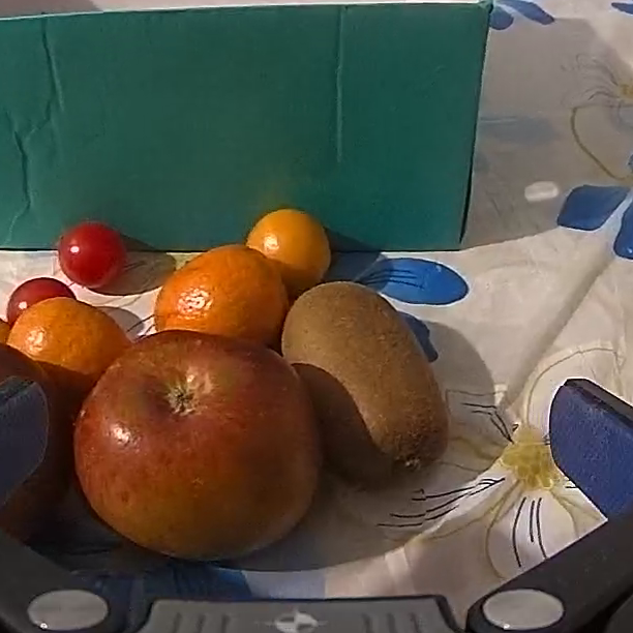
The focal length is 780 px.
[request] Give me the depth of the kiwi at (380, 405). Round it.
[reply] approximately 8 inches
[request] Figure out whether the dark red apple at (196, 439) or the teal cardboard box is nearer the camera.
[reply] the dark red apple
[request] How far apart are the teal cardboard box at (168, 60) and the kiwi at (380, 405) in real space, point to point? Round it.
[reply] approximately 5 inches
